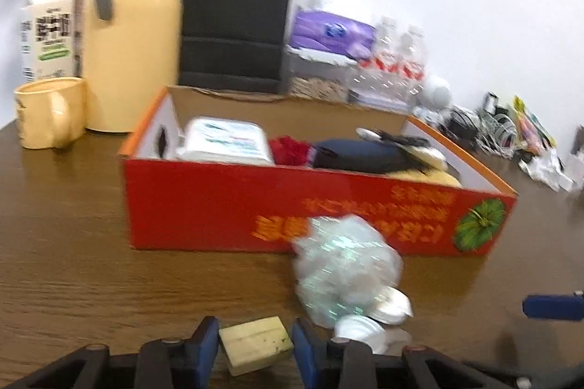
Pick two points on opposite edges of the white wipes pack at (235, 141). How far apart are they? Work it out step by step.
Real size ≈ 6.1 cm
Edges: (183, 138), (268, 143)
Apparent size = √((268 - 183)² + (143 - 138)²) = 85 px
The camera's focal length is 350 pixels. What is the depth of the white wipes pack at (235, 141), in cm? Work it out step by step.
Depth = focal length · real size / apparent size = 350 · 6.1 / 85 = 25.1 cm
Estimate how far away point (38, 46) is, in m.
0.386
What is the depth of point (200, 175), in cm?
20.4
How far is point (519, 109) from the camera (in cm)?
67.1
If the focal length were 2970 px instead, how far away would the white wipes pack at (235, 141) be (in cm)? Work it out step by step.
Depth = focal length · real size / apparent size = 2970 · 6.1 / 85 = 213.1 cm
